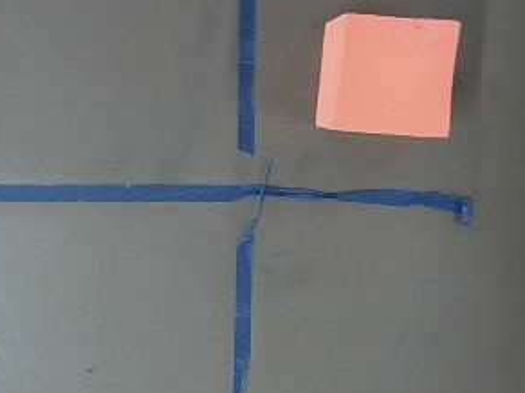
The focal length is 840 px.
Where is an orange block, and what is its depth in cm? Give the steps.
Location: (385, 71)
Edge pixels: (383, 132), (392, 17)
Size in the image = √((392 - 383)² + (132 - 17)²) = 115 px
True size ≈ 5.8 cm
Depth = focal length × true size / size in the image = 840 × 5.8 / 115 = 42.4 cm
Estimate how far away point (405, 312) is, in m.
0.502
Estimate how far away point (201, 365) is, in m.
0.504
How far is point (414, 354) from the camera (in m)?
0.505
